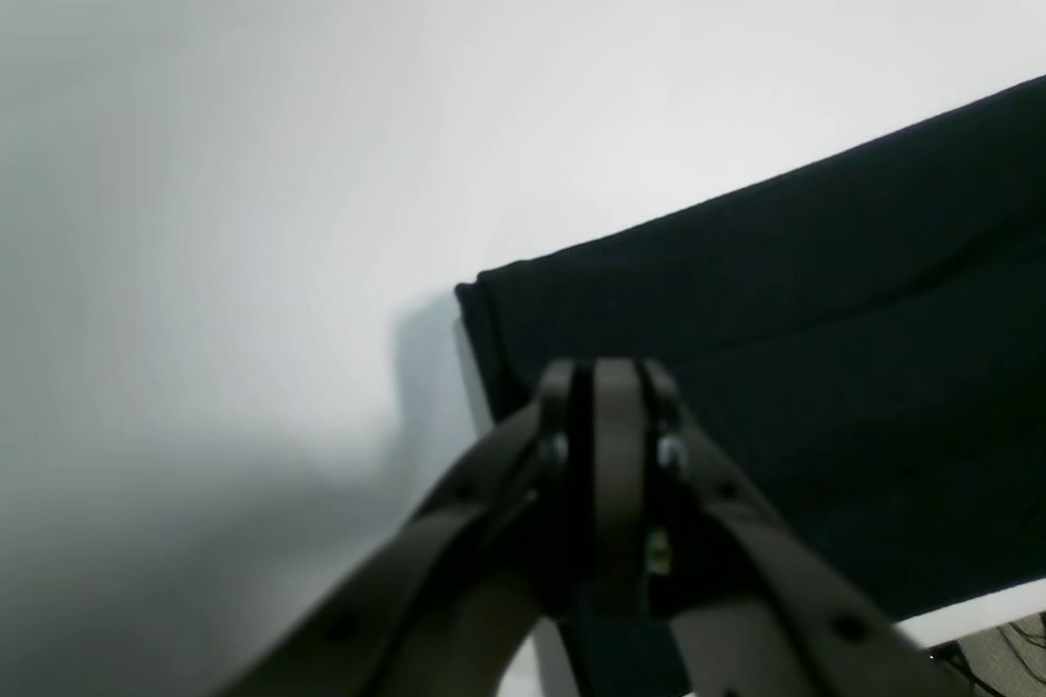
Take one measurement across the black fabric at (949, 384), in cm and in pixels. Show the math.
Physical span ~ 16.7 cm
Opposite edges: (871, 142), (1013, 583)
Apparent span = sqrt((1013 - 871)**2 + (583 - 142)**2) = 463 px
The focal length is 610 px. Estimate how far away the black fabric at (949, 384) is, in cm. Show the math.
Depth = focal length * physical span / apparent span = 610 * 16.7 / 463 = 22.0 cm
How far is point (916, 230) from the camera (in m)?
0.22
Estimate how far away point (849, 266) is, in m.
0.22
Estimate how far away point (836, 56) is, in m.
0.22
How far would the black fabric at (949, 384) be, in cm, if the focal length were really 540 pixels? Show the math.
Depth = focal length * physical span / apparent span = 540 * 16.7 / 463 = 19.5 cm
